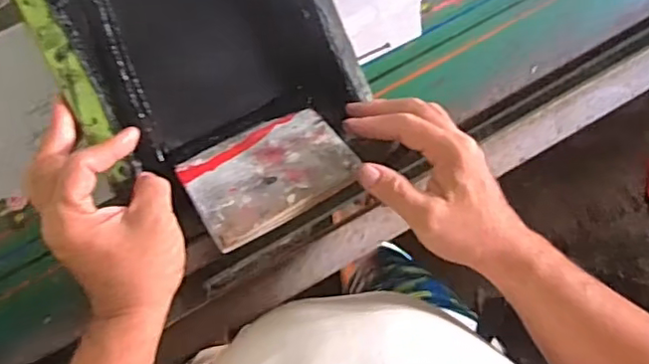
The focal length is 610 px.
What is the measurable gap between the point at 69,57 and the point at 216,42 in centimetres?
12.4

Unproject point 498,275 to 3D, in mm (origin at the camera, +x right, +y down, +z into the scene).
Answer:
(125, 68, 442)

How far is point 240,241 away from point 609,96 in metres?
0.415

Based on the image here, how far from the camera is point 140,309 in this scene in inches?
17.01

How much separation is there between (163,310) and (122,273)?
0.145 ft

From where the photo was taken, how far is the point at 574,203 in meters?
1.557

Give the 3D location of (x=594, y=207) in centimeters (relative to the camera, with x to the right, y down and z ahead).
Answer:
(68.8, 6.5, 155.9)

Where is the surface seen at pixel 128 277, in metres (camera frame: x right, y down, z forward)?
(-0.136, 0.067, 0.426)

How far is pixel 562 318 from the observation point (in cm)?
43.4

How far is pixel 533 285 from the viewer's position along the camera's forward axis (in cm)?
44.0

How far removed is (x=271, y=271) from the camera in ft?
1.857

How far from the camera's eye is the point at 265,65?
0.544 metres

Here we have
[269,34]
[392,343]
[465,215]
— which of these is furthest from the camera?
[269,34]

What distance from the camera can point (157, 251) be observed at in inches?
17.18

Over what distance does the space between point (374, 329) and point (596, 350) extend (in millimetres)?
157

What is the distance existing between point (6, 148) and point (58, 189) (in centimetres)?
13.5

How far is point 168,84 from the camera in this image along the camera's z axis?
51.6cm

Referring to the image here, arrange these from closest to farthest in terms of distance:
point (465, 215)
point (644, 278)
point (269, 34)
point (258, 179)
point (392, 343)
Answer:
point (392, 343) → point (465, 215) → point (258, 179) → point (269, 34) → point (644, 278)

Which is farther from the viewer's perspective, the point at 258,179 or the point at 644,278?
the point at 644,278

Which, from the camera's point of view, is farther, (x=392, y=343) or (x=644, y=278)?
(x=644, y=278)

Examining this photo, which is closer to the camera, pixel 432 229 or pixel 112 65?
pixel 432 229

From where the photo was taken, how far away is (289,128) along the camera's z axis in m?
0.511

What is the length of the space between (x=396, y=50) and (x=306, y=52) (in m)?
0.090
